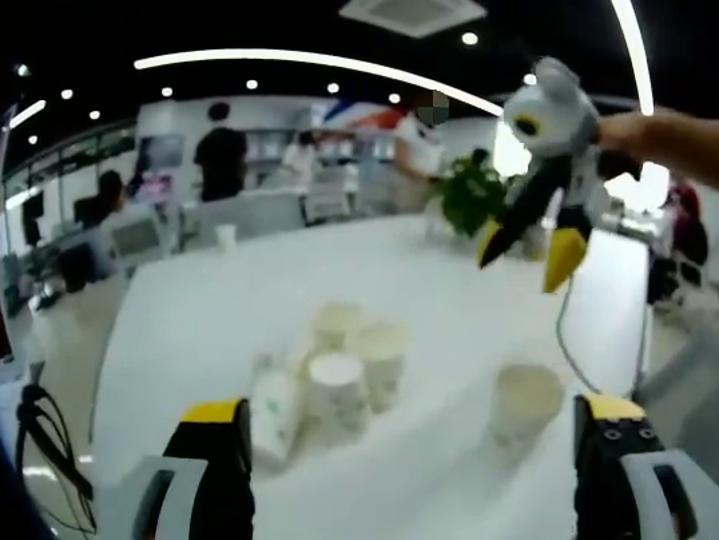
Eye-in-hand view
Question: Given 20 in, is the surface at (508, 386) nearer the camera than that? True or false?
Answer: True.

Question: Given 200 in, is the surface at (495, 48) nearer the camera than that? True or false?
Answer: True.

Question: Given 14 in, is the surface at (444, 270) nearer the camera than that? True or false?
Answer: False.

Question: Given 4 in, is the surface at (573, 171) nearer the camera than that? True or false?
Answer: False.

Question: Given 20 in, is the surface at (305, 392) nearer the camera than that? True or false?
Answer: True.

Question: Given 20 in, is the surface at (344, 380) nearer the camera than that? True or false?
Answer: True.

